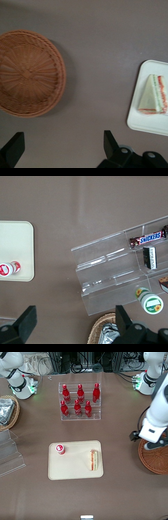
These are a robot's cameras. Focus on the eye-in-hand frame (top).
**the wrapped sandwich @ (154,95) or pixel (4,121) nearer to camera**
the wrapped sandwich @ (154,95)

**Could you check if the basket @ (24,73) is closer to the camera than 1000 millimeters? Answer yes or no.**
yes

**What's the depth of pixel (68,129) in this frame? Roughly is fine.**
529 millimeters

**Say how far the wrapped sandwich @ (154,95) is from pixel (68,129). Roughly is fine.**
332 millimeters

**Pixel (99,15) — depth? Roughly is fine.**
467 millimeters

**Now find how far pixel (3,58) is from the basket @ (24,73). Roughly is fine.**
90 millimeters

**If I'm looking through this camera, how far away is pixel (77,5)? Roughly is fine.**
465 millimeters

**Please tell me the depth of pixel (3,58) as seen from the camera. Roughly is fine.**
484 millimeters

